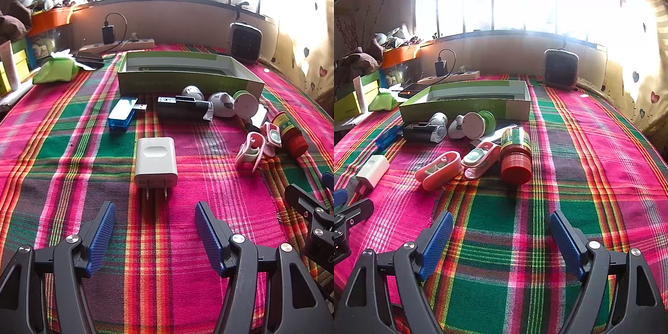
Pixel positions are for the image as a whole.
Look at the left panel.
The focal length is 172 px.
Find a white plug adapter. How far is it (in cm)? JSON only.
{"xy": [156, 163], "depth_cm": 12.9}
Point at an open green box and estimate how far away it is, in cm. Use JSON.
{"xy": [189, 73], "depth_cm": 22.0}
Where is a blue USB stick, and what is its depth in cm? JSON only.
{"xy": [122, 114], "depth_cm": 18.2}
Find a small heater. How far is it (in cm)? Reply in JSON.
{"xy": [245, 42], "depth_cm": 38.6}
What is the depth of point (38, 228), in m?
0.109
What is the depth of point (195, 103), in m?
0.187
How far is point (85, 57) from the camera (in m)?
0.317
